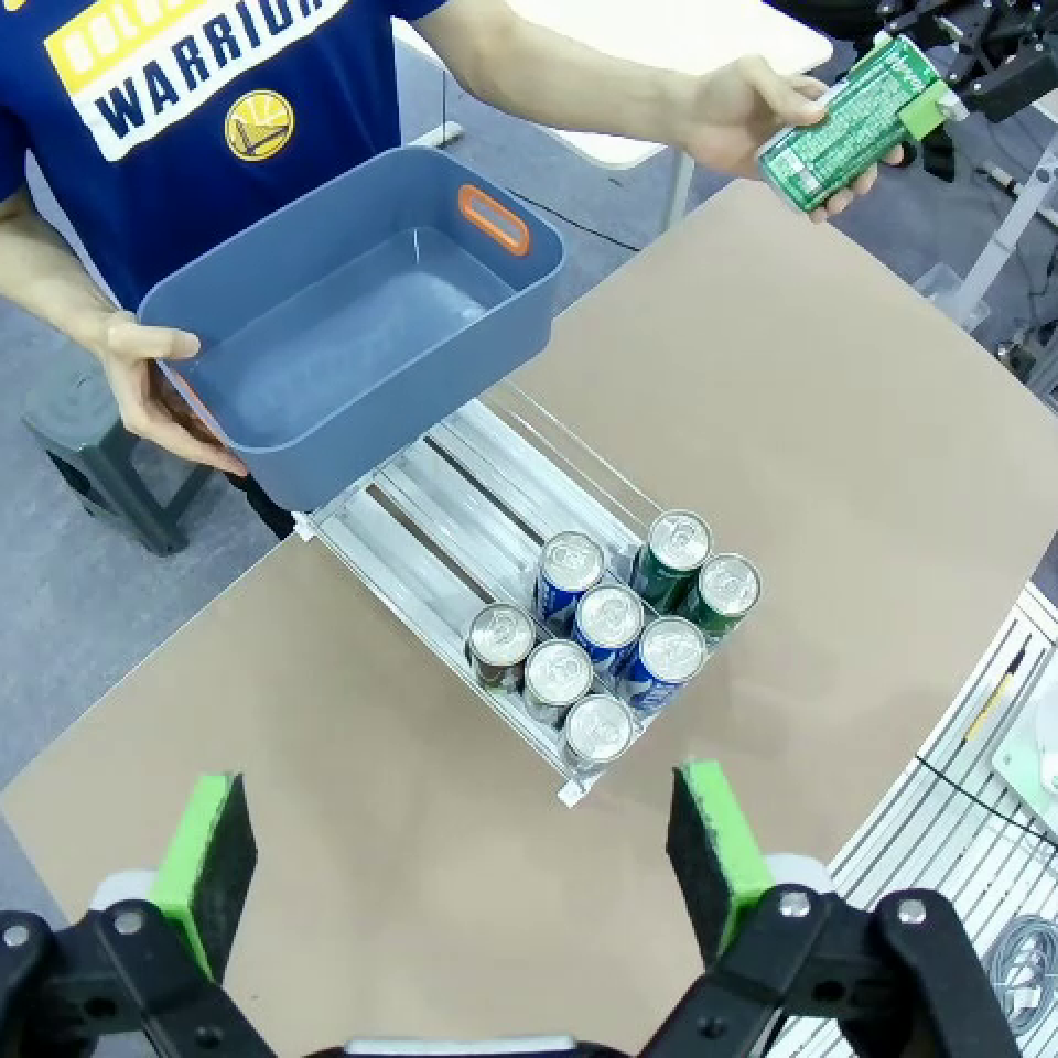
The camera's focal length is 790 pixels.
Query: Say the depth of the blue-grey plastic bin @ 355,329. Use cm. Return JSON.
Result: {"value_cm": 63.5}
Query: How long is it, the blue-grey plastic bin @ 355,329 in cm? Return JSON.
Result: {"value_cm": 29.5}
